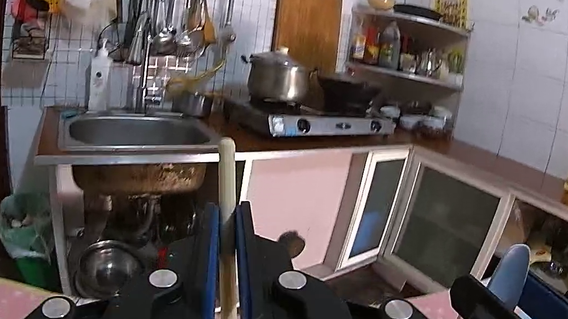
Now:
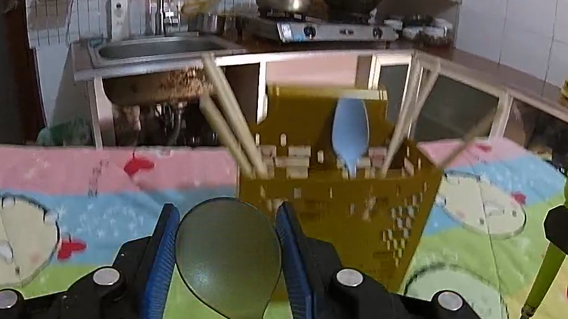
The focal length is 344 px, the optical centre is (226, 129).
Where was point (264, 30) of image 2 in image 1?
[254, 120]
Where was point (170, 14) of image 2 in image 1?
[153, 89]
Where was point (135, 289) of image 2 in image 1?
on the gripper
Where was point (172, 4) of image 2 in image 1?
[157, 78]
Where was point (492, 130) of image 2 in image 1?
[490, 231]
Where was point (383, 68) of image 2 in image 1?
[378, 164]
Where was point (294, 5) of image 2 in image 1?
[289, 94]
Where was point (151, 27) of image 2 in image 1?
[132, 101]
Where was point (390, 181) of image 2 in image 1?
out of view
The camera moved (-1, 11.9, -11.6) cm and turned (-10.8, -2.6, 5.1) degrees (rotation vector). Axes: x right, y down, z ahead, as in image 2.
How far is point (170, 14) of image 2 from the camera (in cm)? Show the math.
Match in image 1: (153, 89)
Lens distortion: too large to triangulate
Estimated depth: about 146.1 cm
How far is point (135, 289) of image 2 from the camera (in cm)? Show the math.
Match in image 1: it moves with the camera, so can't triangulate
Estimated depth: about 7.6 cm
